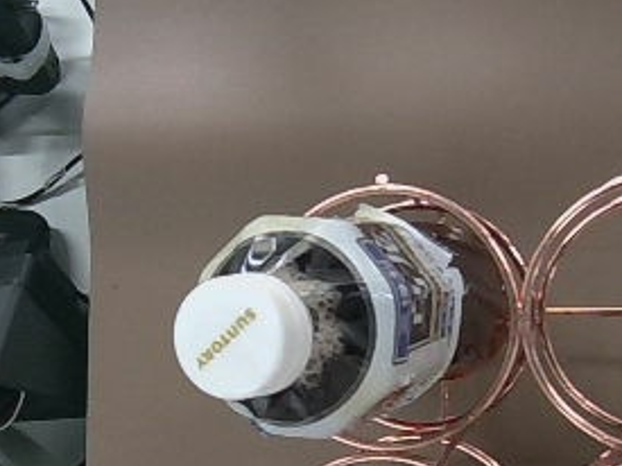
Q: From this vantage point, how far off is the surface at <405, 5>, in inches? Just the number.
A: 19.2
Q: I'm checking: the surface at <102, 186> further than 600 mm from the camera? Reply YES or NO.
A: NO
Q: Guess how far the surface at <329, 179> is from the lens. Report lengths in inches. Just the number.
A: 19.2
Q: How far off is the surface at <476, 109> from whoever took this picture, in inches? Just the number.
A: 18.8
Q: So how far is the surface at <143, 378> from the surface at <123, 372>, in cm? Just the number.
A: 1.1
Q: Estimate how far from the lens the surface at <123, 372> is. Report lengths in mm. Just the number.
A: 496
